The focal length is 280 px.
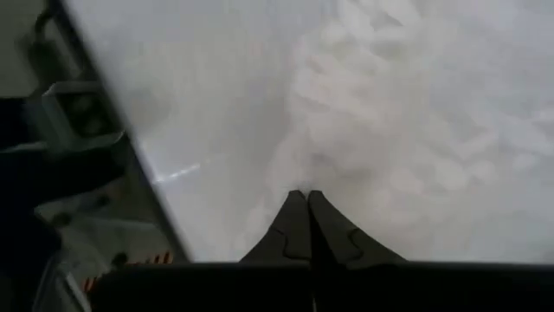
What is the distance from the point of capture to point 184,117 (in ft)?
0.677

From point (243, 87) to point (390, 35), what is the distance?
3.79 inches

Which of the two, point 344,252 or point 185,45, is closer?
point 344,252

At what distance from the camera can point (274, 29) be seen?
0.179 m

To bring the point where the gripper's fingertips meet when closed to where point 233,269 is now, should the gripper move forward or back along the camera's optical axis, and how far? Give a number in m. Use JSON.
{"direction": "back", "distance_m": 0.074}

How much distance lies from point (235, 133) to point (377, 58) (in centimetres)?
10.5

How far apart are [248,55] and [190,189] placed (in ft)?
0.358

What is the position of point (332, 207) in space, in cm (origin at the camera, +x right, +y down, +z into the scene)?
(1.7, 1.6, 8.8)

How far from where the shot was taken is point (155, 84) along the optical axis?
20.6 cm

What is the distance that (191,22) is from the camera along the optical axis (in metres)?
0.191

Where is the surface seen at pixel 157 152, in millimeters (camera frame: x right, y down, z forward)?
(-94, -4, 217)

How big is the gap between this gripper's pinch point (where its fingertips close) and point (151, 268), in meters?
0.078

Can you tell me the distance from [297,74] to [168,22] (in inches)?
3.91

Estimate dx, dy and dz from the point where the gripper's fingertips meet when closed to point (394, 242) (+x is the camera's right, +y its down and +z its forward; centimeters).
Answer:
(6.4, 3.6, 7.0)

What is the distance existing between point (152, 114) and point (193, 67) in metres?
0.049

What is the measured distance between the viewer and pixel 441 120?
162 millimetres

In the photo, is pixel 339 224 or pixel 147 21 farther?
pixel 147 21

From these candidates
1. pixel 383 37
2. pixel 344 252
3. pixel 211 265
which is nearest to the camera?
pixel 211 265

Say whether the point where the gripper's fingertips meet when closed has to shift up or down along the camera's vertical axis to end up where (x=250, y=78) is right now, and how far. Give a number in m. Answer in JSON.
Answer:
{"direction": "up", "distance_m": 0.072}

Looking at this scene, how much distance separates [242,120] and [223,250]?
0.106m

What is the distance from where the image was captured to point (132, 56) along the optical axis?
206mm

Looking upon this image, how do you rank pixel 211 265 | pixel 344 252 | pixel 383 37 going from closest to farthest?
pixel 211 265 < pixel 344 252 < pixel 383 37

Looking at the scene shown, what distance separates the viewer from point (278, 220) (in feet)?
0.258

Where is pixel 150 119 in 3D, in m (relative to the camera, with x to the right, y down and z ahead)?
(-0.098, -0.029, 0.213)

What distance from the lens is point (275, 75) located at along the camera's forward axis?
18.5cm

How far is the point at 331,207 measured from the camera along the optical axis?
0.290ft

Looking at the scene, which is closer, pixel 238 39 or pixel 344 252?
pixel 344 252
